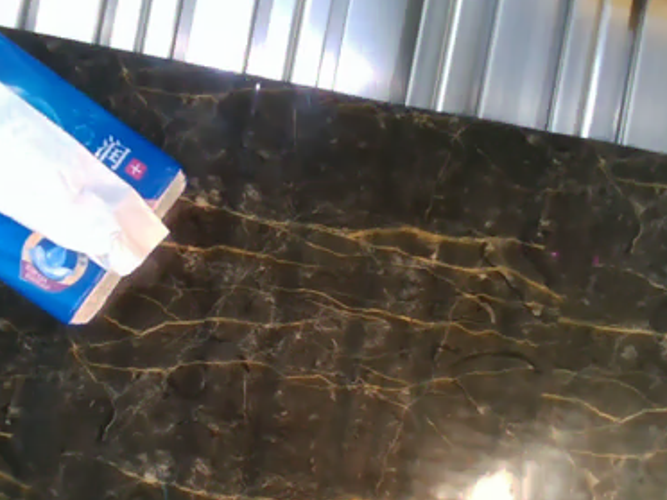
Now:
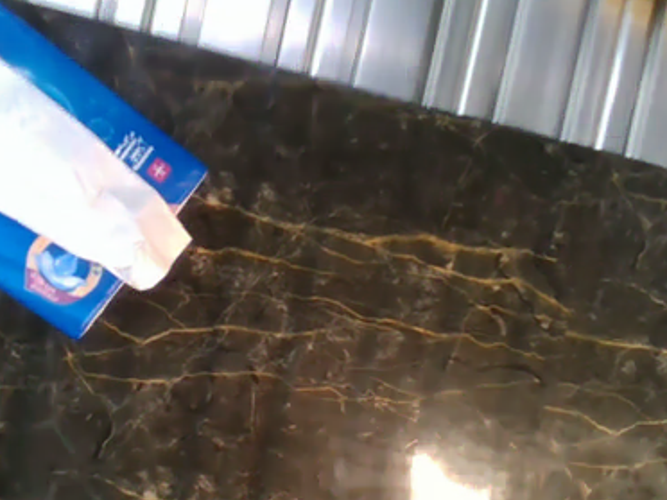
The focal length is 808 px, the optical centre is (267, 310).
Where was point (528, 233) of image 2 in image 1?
[512, 222]
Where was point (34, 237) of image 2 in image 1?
[29, 233]
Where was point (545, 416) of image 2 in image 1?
[543, 403]
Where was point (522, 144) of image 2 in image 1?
[503, 136]
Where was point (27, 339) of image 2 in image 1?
[38, 333]
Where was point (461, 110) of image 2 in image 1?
[439, 107]
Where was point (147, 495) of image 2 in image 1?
[148, 477]
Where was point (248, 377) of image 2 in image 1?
[239, 365]
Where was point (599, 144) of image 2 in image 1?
[585, 132]
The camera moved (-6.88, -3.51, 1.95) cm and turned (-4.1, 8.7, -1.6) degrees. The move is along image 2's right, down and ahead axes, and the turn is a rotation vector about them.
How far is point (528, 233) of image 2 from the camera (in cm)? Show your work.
In image 1: (512, 222)
Lens distortion: small
Without the rotation = (512, 222) rotated by (4.1, -8.7, 1.6) degrees = (388, 172)
Shift in x = 388 − 528 = -140 px
Pixels from centre = 388 − 267 = 121 px
Depth = (focal length × move right − pixels from centre × move ahead) ÷ shift = (808 × (-6.88) − 121 × 1.95) ÷ (-140) = (-5559.04 − 235.95) ÷ (-140) = -5794.99 ÷ (-140) = 41.4 cm
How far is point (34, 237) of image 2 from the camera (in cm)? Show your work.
In image 1: (29, 233)
Lens distortion: small
Without the rotation = (29, 233) rotated by (4.1, -8.7, 1.6) degrees = (-112, 159)
Shift in x = -112 − 34 = -146 px
Pixels from centre = -112 − 267 = -379 px
Depth = (focal length × move right − pixels from centre × move ahead) ÷ shift = (808 × (-6.88) − (-379) × 1.95) ÷ (-146) = (-5559.04 − (-739.05)) ÷ (-146) = -4819.99 ÷ (-146) = 33.0 cm
